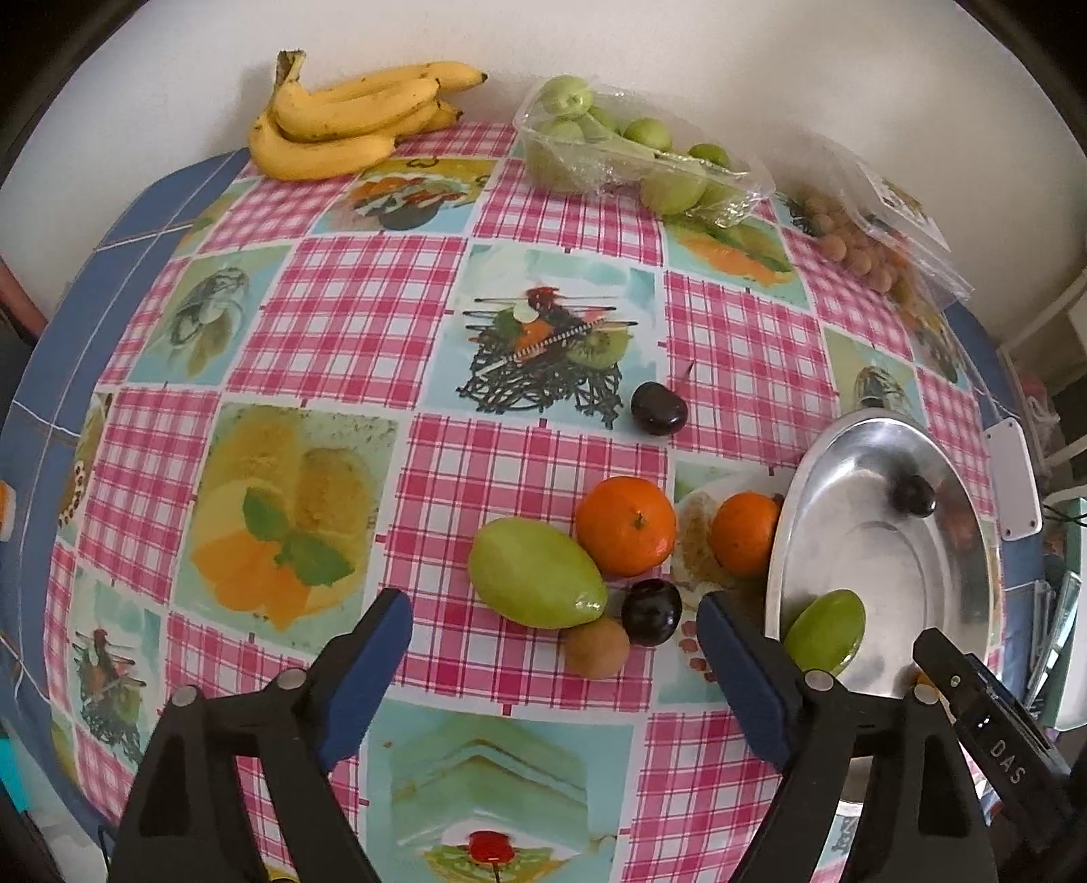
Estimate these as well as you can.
| the orange located at (624, 522) measured width | 0.038 m |
| the steel bowl located at (824, 522) → the orange located at (624, 522) length | 0.133 m |
| the orange located at (624, 522)-the steel bowl closer to camera | the orange |
